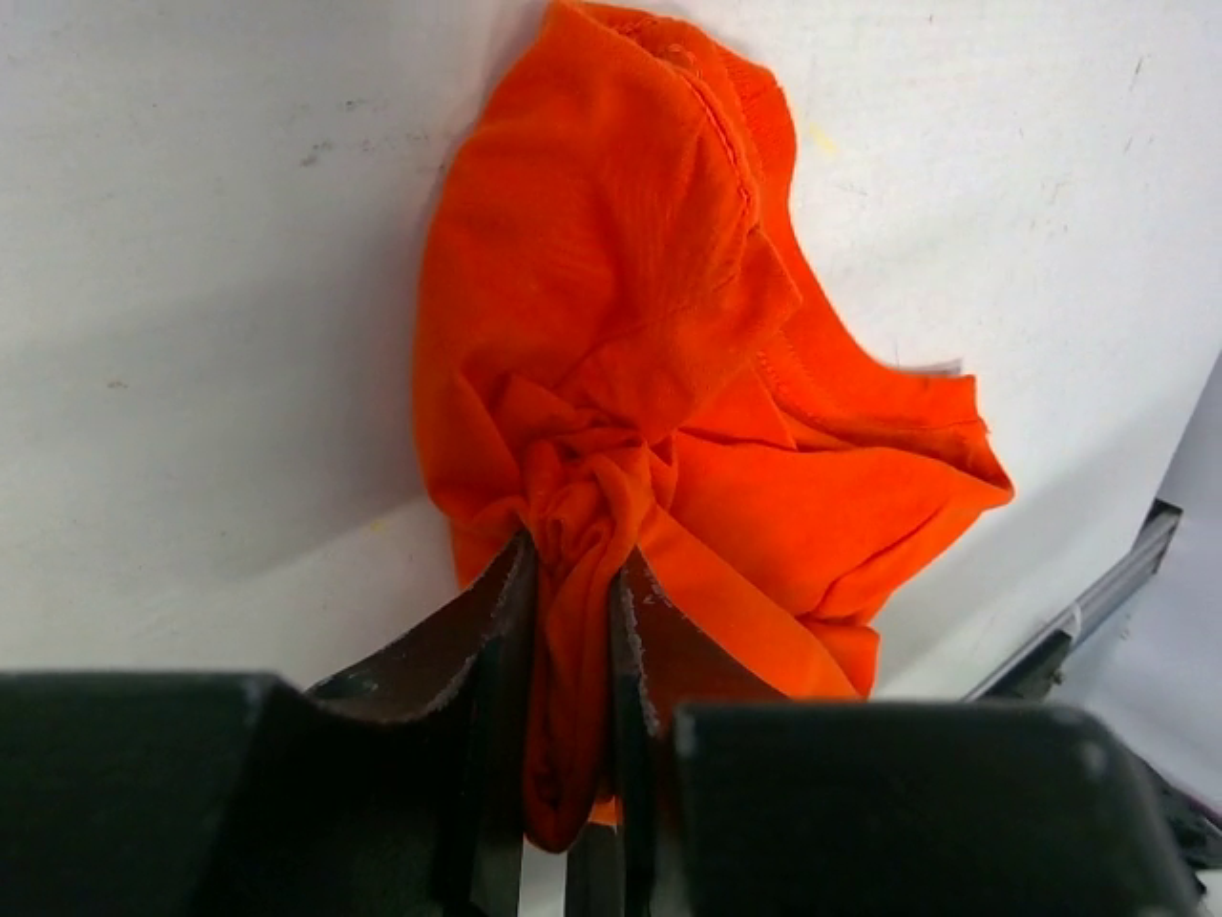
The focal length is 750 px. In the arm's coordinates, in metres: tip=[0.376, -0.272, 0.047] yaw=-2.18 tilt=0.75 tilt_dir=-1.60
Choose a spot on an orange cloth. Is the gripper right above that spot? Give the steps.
Orange cloth: at (642, 373)
Going straight down, the gripper lands at: (494, 484)
Error right in the image ≈ 0.023 m
Error up in the image ≈ 0.030 m
Image right, in the arm's axes = (cos(yaw), sin(yaw)) = (cos(-2.18), sin(-2.18)) = (-0.572, -0.820)
Image up, in the arm's axes = (-sin(yaw), cos(yaw)) = (0.820, -0.572)
Move = error right · image right + error up · image up = 0.023 · (-0.572, -0.820) + 0.030 · (0.820, -0.572) = (0.011, -0.036) m
New position = tip + move = (0.376, -0.272) + (0.011, -0.036) = (0.387, -0.308) m
Length of the move = √(0.011² + (-0.036)²) = 0.038 m
Lined up (within 0.02 m)? 0.038 ≥ 0.02, so no
